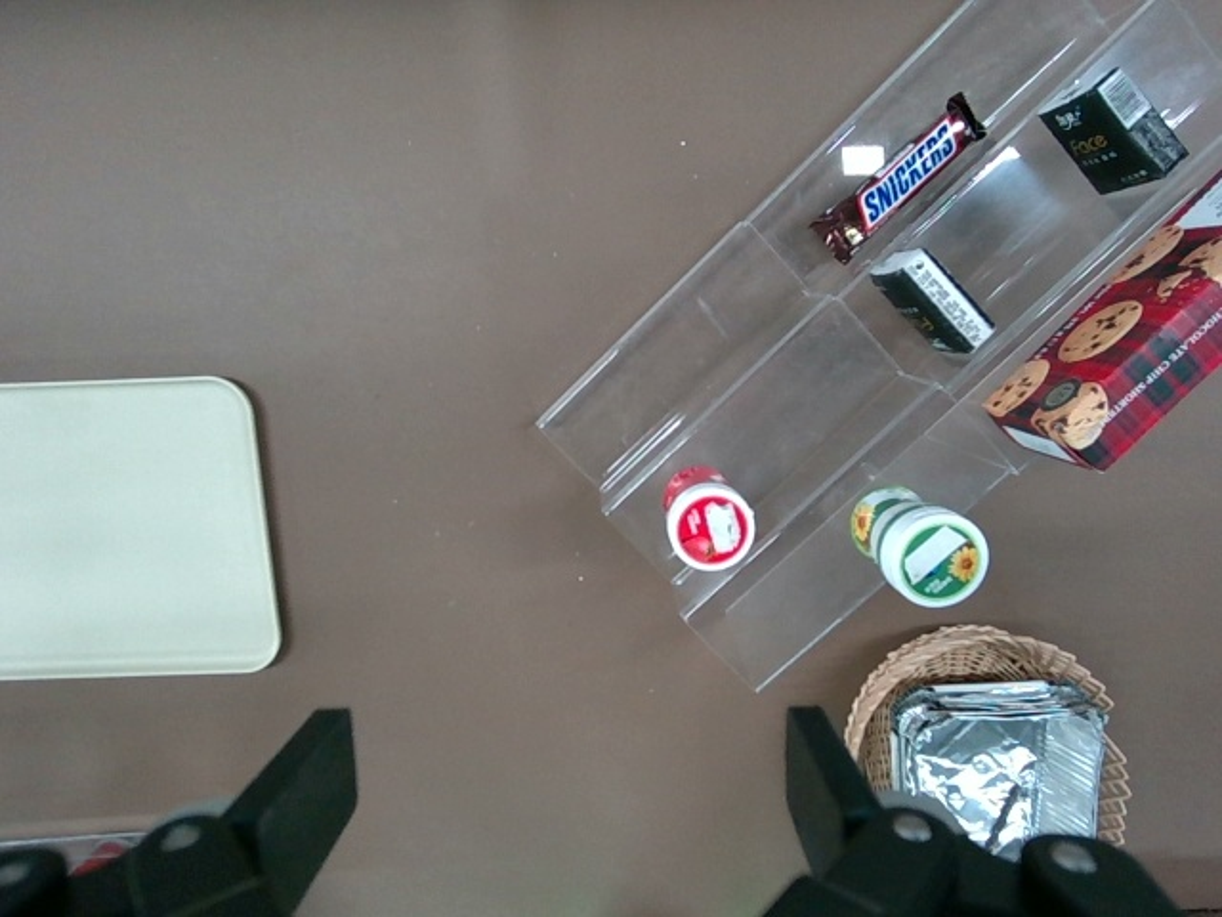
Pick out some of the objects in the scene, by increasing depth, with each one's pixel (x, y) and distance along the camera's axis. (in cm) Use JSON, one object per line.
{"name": "white sunflower container", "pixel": [934, 556], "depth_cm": 38.1}
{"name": "red and white jar", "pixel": [709, 526], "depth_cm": 42.1}
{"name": "chocolate bar", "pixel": [850, 222], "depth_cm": 50.4}
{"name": "clear plastic organizer", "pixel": [774, 363], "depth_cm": 59.9}
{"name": "round wicker basket", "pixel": [961, 654], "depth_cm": 62.5}

